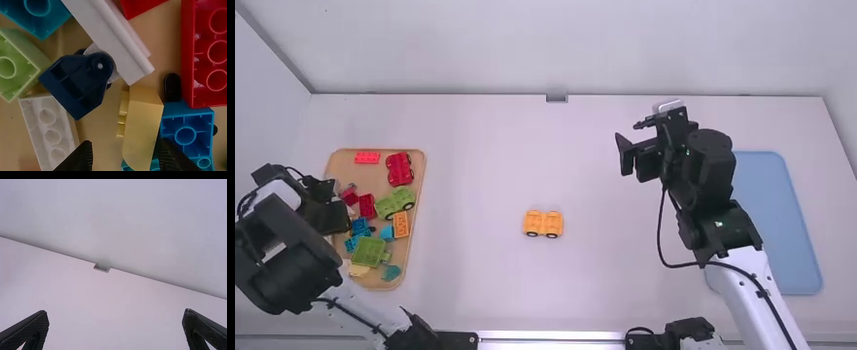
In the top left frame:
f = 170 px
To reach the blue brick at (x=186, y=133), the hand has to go right.
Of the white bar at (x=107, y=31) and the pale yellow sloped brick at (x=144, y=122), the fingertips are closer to the pale yellow sloped brick.
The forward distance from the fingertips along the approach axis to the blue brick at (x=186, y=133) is 0.7 inches.
